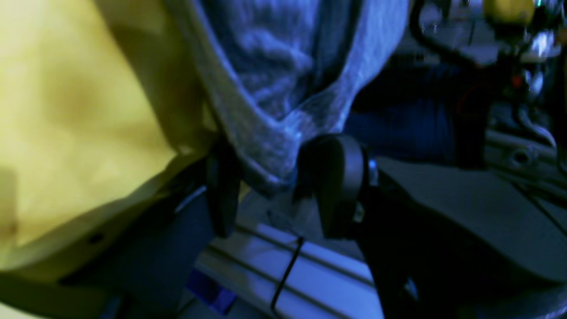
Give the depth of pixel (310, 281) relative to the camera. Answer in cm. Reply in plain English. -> Pixel (310, 281) lies at roughly 20.0 cm from the camera.
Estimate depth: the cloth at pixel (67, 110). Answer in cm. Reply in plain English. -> Looking through the camera, the cloth at pixel (67, 110) is about 6.5 cm away.
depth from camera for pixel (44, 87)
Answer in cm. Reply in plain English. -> The range from the camera to pixel (44, 87) is 5.9 cm.
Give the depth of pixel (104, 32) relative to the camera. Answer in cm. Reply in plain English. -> Pixel (104, 32) lies at roughly 6.7 cm from the camera.
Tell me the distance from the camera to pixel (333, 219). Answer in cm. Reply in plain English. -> The camera sees pixel (333, 219) at a depth of 8.9 cm.
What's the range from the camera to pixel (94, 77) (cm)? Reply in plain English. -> The photo places pixel (94, 77) at a depth of 6.8 cm.
